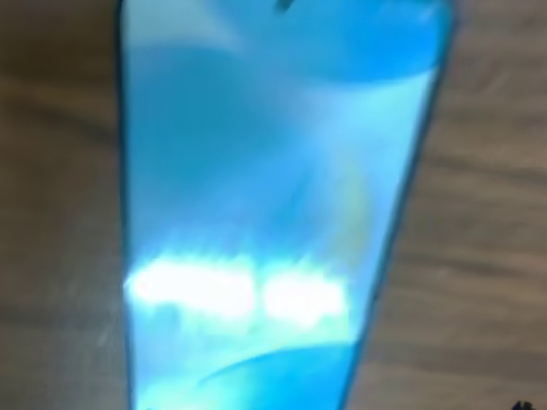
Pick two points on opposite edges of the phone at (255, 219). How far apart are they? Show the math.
Physical span ≈ 7.5 cm
Opposite edges: (123, 219), (398, 219)
Span in the image = 398 - 123 = 275 px
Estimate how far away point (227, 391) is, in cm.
17.6
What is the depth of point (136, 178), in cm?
13.5
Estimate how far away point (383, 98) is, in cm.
12.2
